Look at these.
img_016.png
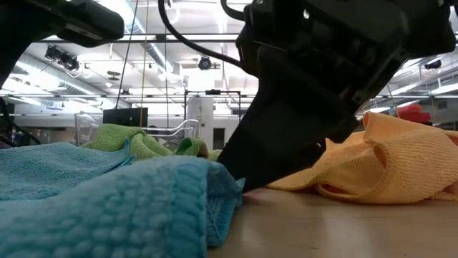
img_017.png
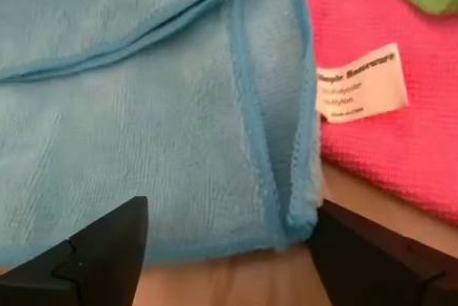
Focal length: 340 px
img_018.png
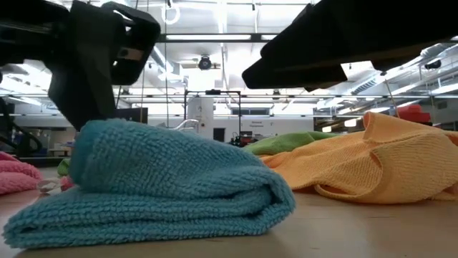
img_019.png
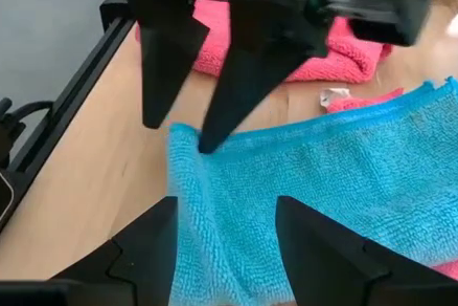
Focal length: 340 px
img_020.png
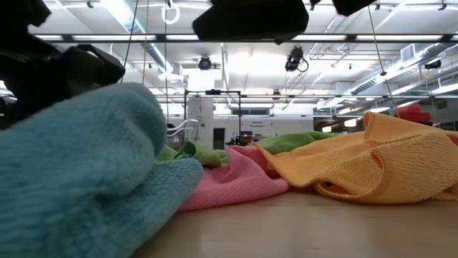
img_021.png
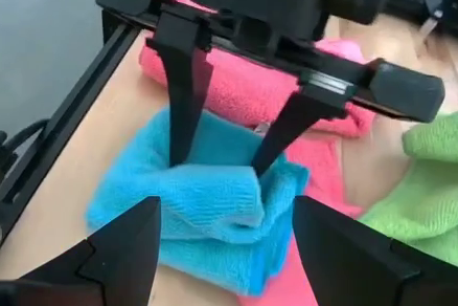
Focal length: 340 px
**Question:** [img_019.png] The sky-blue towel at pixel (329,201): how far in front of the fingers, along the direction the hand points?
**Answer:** 7.0 cm

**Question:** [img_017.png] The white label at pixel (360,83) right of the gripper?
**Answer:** yes

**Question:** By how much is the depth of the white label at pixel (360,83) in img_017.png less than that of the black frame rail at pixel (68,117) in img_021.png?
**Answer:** 13.6 cm

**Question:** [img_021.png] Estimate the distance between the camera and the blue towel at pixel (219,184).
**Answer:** 16.4 cm

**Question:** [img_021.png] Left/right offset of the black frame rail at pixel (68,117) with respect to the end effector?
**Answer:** left by 10.7 cm

